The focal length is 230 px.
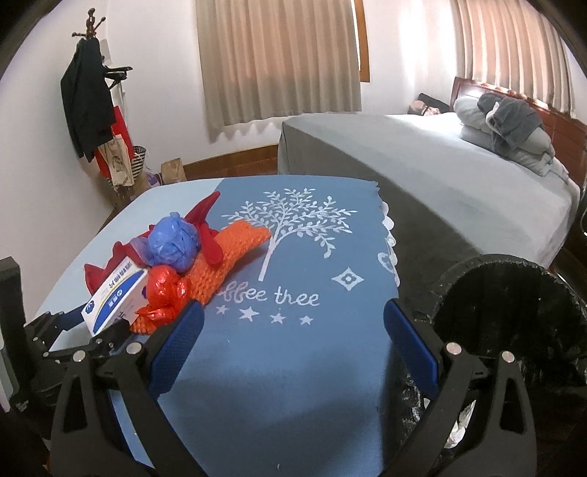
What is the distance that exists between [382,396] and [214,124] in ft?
6.999

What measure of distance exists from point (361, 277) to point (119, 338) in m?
0.259

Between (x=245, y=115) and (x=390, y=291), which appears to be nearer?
(x=390, y=291)

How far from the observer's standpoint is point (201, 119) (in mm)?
1715

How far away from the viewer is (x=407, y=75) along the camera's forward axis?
193.4 centimetres

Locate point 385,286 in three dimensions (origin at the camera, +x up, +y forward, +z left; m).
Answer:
(-0.048, 0.226, -0.098)

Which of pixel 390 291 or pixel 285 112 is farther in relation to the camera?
pixel 285 112

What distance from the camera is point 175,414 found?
0.126 m

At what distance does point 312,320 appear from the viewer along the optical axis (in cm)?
20.0

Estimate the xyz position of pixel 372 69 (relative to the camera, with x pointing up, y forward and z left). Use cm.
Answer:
(188.5, 182.7, -84.4)

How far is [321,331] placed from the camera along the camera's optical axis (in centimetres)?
19.1

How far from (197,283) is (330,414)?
0.176m

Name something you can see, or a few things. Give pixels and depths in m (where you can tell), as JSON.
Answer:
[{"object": "blue tablecloth", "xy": [294, 367], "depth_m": 0.165}, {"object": "carton", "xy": [116, 295], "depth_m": 0.176}, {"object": "grey bed", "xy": [440, 173], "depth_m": 0.557}, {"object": "black-lined trash bin", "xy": [514, 312]}, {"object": "coat stand", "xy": [90, 27]}]

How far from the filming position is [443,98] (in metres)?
1.881

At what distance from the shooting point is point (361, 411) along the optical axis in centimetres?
12.8

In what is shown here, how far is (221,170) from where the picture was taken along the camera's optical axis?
6.756 feet

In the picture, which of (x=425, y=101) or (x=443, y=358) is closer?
(x=443, y=358)
